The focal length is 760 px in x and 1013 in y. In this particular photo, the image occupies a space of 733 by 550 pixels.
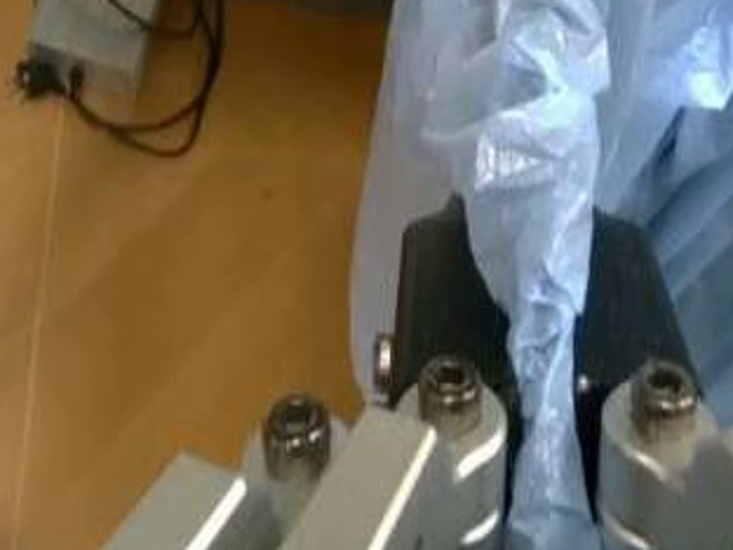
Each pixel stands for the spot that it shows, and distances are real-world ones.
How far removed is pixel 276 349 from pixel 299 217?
0.15m

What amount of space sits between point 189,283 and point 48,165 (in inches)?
8.02

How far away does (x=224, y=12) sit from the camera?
1123 millimetres

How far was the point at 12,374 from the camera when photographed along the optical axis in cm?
88.5

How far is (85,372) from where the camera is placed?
90.4 cm

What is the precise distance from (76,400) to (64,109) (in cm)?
29.4

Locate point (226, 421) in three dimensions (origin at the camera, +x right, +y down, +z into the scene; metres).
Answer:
(-0.157, 0.126, 0.919)

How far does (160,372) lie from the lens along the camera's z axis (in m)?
0.92

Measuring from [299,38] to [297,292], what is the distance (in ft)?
1.04

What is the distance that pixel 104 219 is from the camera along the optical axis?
97.2cm

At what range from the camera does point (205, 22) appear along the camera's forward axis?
1.11 meters

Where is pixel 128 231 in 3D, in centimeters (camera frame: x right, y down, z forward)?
(-28.8, -4.1, 97.5)

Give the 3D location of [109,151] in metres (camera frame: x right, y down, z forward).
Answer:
(-0.322, -0.119, 1.005)

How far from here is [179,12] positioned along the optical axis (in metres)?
1.10

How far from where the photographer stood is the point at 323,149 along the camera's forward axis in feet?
3.58

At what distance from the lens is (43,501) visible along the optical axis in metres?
0.85
